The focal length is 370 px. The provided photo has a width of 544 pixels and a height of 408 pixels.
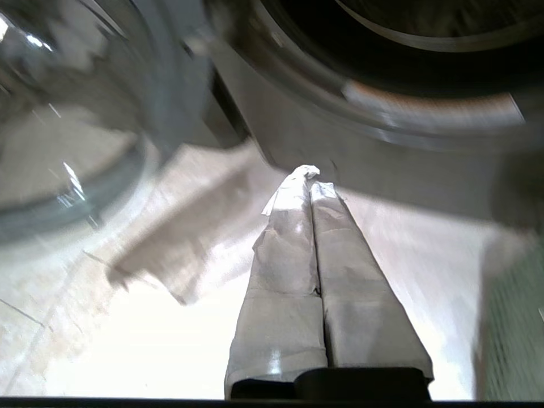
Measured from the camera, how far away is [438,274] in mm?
757

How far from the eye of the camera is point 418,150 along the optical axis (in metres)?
0.610

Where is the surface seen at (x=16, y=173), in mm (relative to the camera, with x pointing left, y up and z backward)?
(789, 94, -1131)

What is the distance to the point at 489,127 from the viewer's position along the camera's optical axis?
0.503m

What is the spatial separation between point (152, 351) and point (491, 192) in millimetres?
787

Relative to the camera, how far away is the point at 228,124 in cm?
88.6

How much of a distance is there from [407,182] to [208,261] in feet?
1.588

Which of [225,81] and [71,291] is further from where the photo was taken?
[71,291]

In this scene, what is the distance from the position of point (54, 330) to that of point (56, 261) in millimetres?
182

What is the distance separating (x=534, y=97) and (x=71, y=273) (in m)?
1.043

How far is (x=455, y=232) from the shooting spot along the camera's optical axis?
0.777 meters

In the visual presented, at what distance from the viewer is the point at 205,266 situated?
88.3cm

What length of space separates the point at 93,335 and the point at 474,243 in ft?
2.957

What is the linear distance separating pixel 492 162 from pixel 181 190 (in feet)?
2.319

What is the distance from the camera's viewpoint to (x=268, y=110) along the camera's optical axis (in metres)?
0.652

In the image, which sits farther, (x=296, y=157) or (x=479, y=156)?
(x=296, y=157)

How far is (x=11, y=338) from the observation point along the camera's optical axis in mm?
948

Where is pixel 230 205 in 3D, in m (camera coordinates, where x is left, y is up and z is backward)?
(0.103, -0.002, -0.920)

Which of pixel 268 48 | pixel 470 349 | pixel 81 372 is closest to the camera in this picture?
pixel 268 48

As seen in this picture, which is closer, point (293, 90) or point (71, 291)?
point (293, 90)

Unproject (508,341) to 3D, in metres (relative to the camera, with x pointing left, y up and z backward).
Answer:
(-0.377, -0.220, -0.577)

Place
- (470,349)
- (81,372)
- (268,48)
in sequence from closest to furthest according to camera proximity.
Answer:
(268,48) → (470,349) → (81,372)

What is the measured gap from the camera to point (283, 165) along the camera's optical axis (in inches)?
33.87
